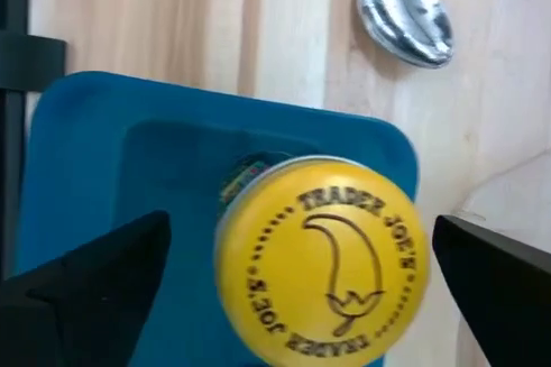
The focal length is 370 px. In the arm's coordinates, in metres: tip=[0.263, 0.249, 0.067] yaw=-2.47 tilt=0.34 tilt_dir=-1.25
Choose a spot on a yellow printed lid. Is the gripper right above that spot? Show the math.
Yellow printed lid: pixel (321, 259)
Spot straight below the gripper: (306, 228)
Gap right in the image ≈ -0.004 m
Gap up in the image ≈ 0.000 m
Image right, in the arm's axes = (cos(yaw), sin(yaw)) = (cos(-2.47), sin(-2.47)) = (-0.783, -0.622)
Image up, in the arm's axes = (-sin(yaw), cos(yaw)) = (0.622, -0.783)
Move = gap right × image right + gap up × image up = -0.004 × (-0.783, -0.622) + 0.000 × (0.622, -0.783) = (0.003, 0.002) m
New position = tip + move = (0.263, 0.249) + (0.003, 0.002) = (0.266, 0.251) m
Distance to move = √(0.003² + 0.002²) = 0.004 m
Lined up (within 0.02 m)? 0.004 < 0.02, so yes
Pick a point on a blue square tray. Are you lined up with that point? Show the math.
Blue square tray: pixel (103, 154)
Spot straight below the gripper: (306, 228)
Gap right in the image ≈ -0.081 m
Gap up in the image ≈ 0.021 m
Image right, in the arm's axes = (cos(yaw), sin(yaw)) = (cos(-2.47), sin(-2.47)) = (-0.783, -0.622)
Image up, in the arm's axes = (-sin(yaw), cos(yaw)) = (0.622, -0.783)
Move = gap right × image right + gap up × image up = -0.081 × (-0.783, -0.622) + 0.021 × (0.622, -0.783) = (0.076, 0.034) m
New position = tip + move = (0.263, 0.249) + (0.076, 0.034) = (0.339, 0.283) m
Distance to move = √(0.076² + 0.034²) = 0.083 m
Lined up (within 0.02 m)? 0.083 ≥ 0.02, so no
